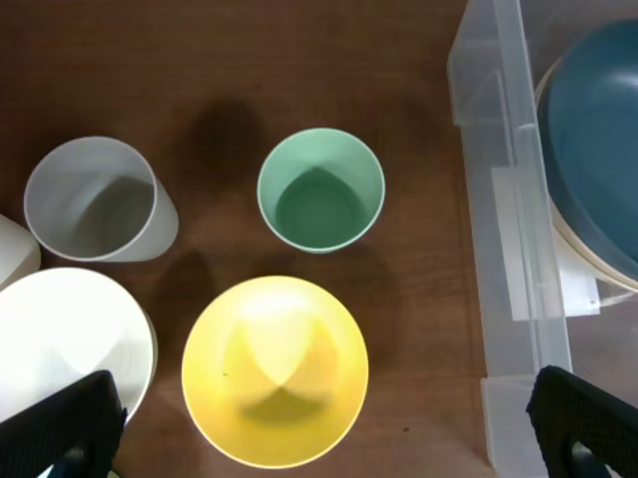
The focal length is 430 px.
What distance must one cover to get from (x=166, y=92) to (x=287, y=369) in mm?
247

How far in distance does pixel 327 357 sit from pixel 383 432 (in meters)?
0.068

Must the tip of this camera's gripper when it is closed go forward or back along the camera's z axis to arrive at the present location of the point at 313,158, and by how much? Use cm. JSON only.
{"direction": "forward", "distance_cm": 21.0}

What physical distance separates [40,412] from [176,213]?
0.271m

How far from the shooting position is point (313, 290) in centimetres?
29.4

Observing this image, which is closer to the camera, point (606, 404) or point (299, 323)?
point (606, 404)

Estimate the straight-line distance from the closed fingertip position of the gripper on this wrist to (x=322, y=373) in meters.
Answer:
0.234

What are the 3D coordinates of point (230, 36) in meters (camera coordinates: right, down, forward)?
(-0.076, -0.175, 0.373)

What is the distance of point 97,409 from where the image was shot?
0.286ft

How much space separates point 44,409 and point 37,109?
36.5 cm

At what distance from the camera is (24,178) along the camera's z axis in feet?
1.140

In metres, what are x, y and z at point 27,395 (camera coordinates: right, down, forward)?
(-0.203, 0.109, 0.303)

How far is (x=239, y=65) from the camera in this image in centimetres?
36.8

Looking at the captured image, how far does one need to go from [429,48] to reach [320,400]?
0.306 metres

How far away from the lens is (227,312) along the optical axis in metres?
0.306

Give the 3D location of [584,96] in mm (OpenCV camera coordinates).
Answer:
(208, -112, 331)

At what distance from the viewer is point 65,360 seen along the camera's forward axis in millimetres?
319

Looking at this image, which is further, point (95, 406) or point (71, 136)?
point (71, 136)

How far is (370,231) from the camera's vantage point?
344mm

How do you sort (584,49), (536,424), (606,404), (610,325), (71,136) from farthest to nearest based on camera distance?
(71,136)
(610,325)
(584,49)
(536,424)
(606,404)

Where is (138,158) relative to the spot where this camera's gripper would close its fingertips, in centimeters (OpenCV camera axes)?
(-10.9, -8.2, 16.6)

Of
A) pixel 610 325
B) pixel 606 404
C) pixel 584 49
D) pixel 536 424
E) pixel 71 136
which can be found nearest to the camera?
pixel 606 404

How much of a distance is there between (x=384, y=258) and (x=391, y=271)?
1.2 cm

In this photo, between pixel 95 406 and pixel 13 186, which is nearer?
pixel 95 406

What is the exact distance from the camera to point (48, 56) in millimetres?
367

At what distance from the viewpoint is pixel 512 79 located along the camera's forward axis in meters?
0.231

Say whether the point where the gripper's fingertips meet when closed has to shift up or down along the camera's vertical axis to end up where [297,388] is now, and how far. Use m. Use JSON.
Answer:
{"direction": "down", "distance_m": 0.076}
